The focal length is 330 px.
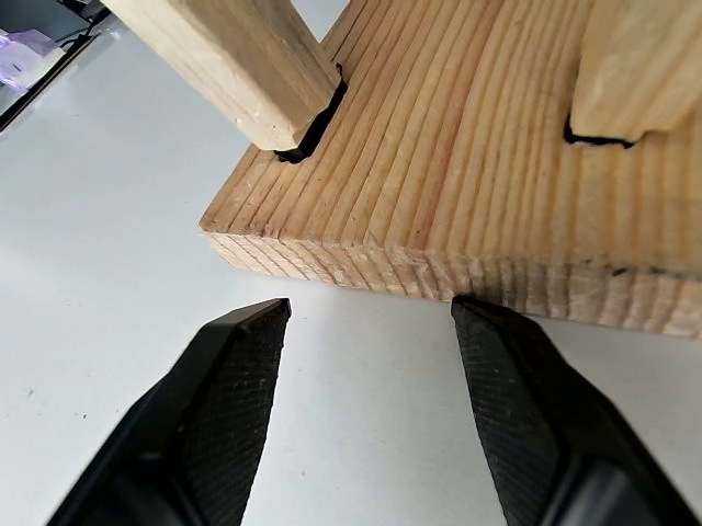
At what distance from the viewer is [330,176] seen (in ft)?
0.375

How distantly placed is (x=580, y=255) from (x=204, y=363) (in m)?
0.082

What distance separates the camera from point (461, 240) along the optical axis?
8.6 cm

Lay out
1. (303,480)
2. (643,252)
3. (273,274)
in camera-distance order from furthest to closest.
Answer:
(273,274), (303,480), (643,252)

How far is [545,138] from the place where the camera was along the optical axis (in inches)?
3.66

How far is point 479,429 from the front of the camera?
0.257ft

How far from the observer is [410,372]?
10.0 cm

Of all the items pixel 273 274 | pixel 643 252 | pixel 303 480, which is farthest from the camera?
pixel 273 274

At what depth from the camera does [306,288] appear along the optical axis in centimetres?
12.5

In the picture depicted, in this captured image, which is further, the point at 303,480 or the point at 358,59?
the point at 358,59

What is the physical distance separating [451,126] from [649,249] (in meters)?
0.066

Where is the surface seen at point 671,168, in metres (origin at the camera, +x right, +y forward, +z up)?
(0.073, 0.077, 0.027)

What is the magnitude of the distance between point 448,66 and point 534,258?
0.089 meters

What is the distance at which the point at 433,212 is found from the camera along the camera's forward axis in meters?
0.093

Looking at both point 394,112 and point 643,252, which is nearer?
point 643,252

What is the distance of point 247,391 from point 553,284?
0.249 feet

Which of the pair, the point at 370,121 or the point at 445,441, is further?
the point at 370,121

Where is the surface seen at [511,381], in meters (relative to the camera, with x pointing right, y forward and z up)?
(0.028, 0.063, -0.018)

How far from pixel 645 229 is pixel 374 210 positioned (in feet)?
0.215

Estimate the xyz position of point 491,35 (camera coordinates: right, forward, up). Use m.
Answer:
(0.049, 0.126, 0.094)

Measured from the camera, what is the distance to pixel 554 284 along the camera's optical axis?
0.082 meters

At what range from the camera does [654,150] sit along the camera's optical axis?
0.264 ft
